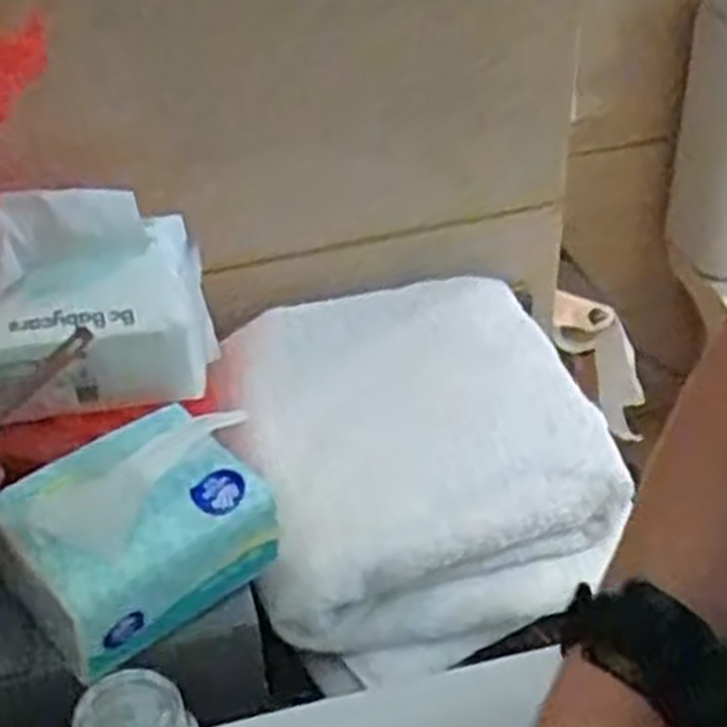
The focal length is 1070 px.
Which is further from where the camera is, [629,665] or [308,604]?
[308,604]

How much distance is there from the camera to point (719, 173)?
127.8 cm

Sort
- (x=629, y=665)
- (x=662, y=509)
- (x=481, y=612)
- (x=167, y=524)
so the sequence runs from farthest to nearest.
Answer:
(x=481, y=612), (x=167, y=524), (x=662, y=509), (x=629, y=665)

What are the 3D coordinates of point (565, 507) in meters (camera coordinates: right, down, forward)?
(0.128, 0.091, 0.676)

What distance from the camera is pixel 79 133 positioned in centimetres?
69.4

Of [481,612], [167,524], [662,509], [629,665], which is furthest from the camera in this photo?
[481,612]

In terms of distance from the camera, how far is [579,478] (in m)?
0.685

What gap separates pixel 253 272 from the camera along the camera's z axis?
0.762m

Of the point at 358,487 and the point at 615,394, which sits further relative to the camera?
the point at 615,394

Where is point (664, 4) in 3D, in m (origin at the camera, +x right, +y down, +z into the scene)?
(0.379, -0.452, 1.344)

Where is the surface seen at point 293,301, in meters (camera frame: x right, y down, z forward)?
(-0.050, -0.044, 0.771)

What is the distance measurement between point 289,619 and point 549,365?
0.263 meters

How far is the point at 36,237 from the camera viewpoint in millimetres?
579

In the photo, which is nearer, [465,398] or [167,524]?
[167,524]

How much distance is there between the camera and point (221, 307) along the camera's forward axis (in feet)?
2.476

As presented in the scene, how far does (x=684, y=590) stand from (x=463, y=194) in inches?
17.35

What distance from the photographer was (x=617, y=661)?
1.262 ft

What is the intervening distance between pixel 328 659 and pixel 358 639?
0.022 metres

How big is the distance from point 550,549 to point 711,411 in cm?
27.6

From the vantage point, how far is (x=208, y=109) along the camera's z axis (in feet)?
2.448

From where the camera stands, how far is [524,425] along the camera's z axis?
28.23 inches

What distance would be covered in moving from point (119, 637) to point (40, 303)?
7.25 inches

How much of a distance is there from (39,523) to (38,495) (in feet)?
0.058
